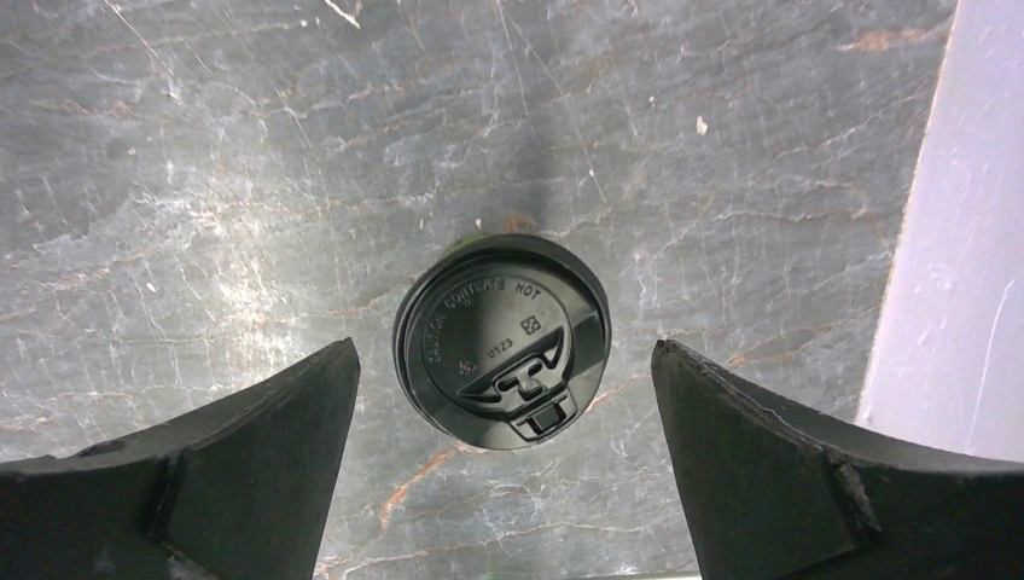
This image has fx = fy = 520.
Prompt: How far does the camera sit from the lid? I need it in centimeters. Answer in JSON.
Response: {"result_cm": 20.1}

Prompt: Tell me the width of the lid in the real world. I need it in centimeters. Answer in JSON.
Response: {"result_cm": 8.5}

